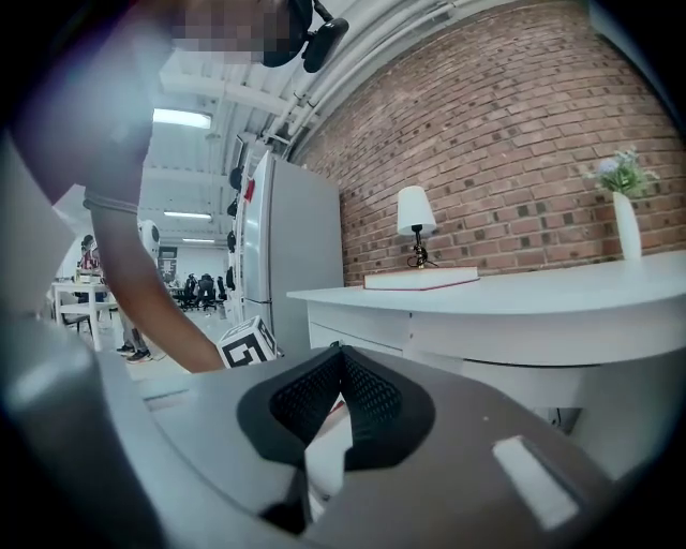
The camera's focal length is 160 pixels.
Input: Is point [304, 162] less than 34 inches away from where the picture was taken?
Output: no
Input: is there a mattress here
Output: no
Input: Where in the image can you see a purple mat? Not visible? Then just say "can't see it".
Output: can't see it
